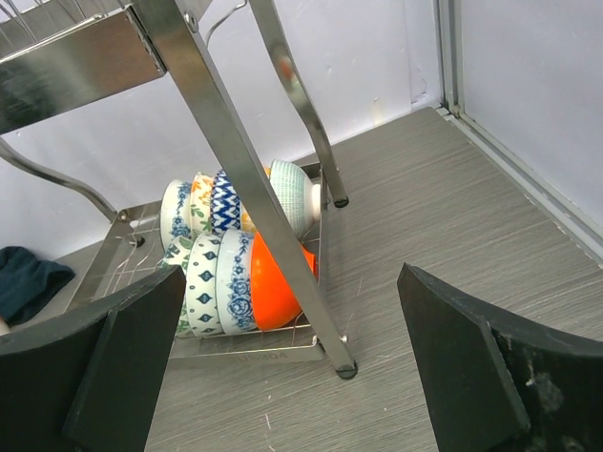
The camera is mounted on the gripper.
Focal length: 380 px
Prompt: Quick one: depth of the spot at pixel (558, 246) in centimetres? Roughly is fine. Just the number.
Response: 41

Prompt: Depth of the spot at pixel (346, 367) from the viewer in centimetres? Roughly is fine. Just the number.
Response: 38

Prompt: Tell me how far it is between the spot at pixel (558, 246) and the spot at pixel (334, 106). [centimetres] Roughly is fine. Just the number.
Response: 41

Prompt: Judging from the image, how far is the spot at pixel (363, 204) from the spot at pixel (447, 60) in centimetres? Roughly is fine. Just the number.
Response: 30

